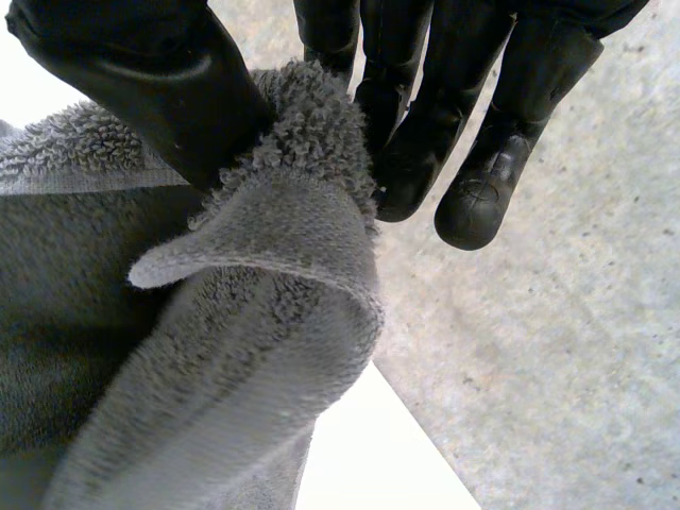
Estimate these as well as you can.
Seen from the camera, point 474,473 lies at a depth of 639 mm.
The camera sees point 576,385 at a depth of 590 mm.
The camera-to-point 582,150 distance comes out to 581 mm.
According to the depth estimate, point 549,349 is 601 mm from the camera.
